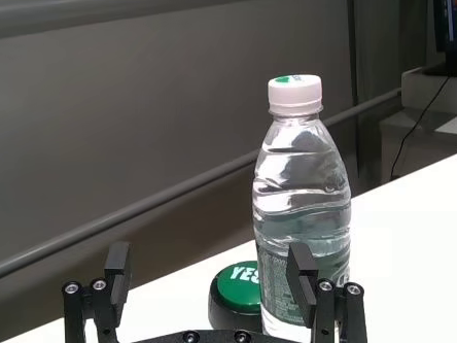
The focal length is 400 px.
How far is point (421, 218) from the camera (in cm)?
48.5
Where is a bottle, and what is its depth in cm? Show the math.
Location: (302, 196)
Opposite edges: (253, 208), (350, 208)
Size in pixels = 350 − 253 = 97 px
Real size ≈ 6.0 cm
Distance = focal length × real size ÷ size in pixels = 400 × 6.0 ÷ 97 = 24.7 cm
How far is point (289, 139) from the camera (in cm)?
24.3
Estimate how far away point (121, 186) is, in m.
0.887
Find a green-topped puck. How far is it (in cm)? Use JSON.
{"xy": [234, 307], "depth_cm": 34.1}
